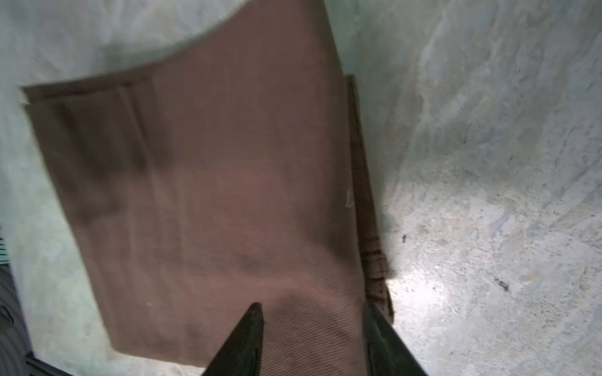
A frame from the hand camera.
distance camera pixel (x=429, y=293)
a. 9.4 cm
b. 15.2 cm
b
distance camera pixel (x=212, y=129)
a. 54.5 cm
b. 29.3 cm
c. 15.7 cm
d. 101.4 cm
c
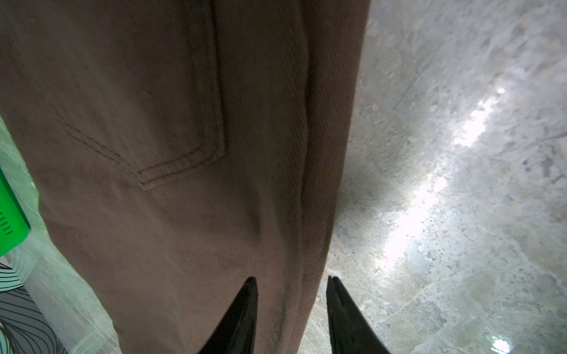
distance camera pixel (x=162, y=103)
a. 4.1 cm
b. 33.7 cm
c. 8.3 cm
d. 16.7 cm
c
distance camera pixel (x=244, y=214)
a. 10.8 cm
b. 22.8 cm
a
